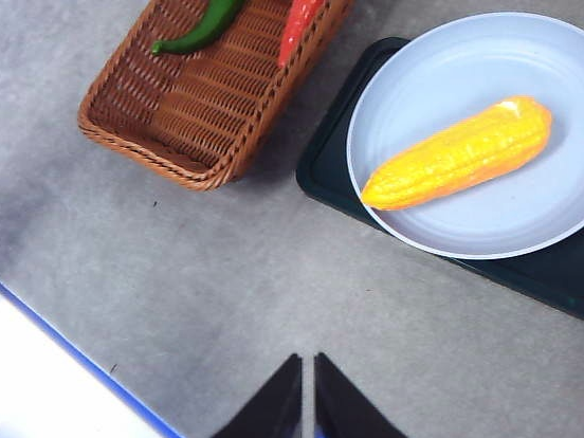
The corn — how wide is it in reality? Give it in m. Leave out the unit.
0.044
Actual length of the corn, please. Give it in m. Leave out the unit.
0.136
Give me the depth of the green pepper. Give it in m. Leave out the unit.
0.467
